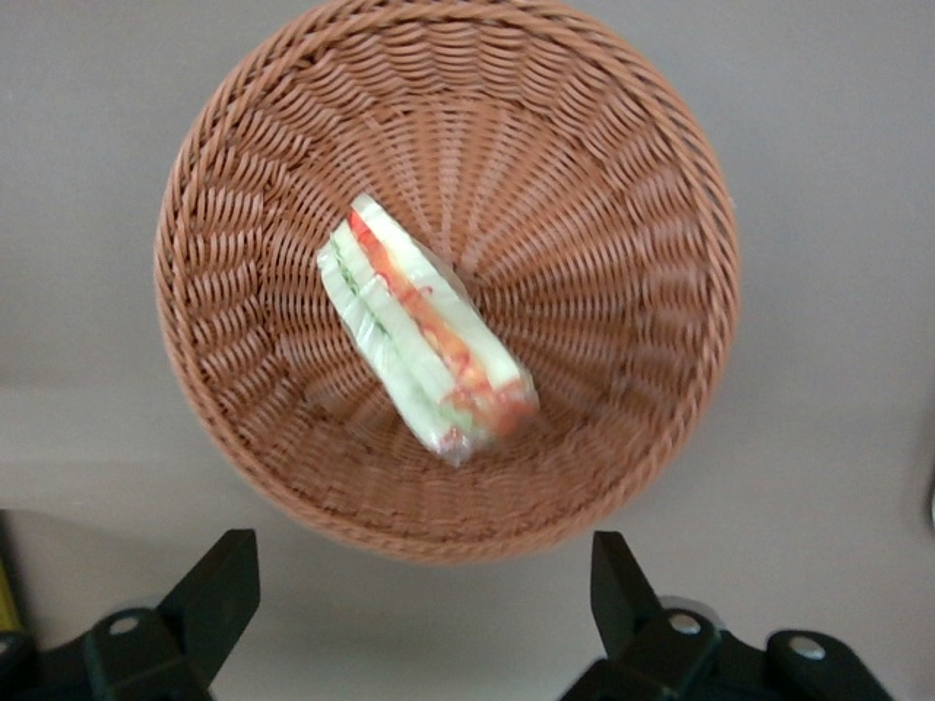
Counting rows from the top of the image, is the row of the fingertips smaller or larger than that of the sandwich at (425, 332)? The row number is larger for the fingertips.
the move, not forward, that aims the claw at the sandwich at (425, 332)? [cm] 0.7 cm left and 5.0 cm up, roughly.
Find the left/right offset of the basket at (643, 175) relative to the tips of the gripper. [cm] Estimate: 10.1 cm right.
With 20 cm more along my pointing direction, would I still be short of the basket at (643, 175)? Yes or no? no
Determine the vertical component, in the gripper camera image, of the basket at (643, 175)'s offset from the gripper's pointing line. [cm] Go 12.3 cm up.
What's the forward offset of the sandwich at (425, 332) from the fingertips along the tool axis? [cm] That'd be 8.4 cm.
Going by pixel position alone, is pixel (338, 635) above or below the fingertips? Pixel (338, 635) appears below the fingertips in the image.
